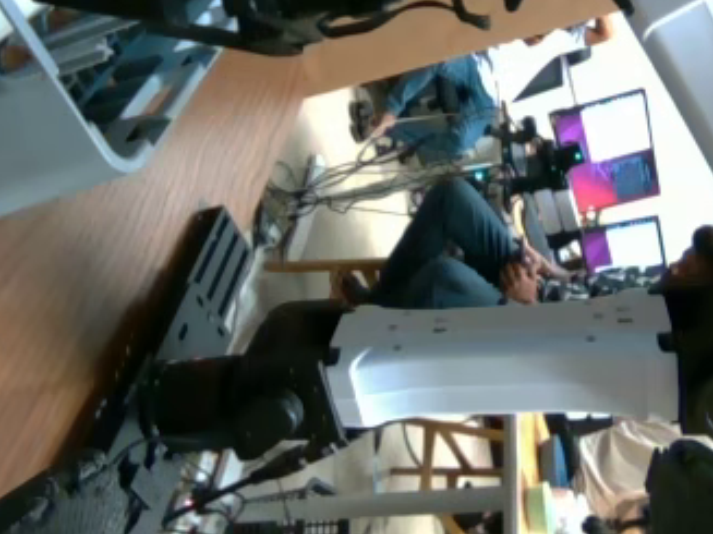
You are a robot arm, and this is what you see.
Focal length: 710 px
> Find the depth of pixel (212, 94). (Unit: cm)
Roughly 69.4 centimeters.
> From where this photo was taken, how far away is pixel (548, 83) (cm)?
324.0 centimeters.
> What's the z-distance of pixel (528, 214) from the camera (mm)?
About 2802 millimeters.
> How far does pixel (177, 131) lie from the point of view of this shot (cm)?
Somewhere near 62.5 centimeters.
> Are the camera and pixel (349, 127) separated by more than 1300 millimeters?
yes
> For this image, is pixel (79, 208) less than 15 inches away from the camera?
no
